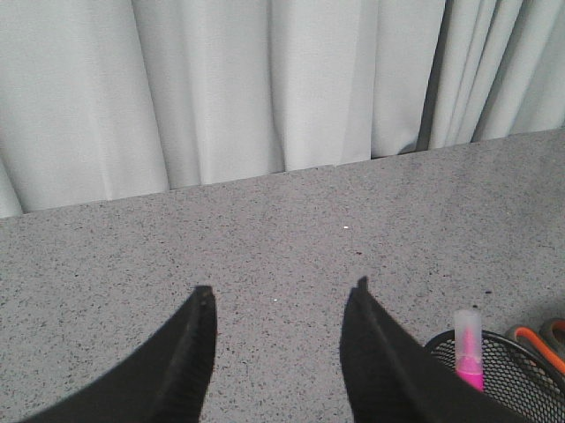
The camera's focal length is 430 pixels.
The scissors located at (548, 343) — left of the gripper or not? No.
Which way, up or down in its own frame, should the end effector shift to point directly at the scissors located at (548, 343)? Down.
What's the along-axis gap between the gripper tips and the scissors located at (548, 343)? Roughly 20.5 centimetres.
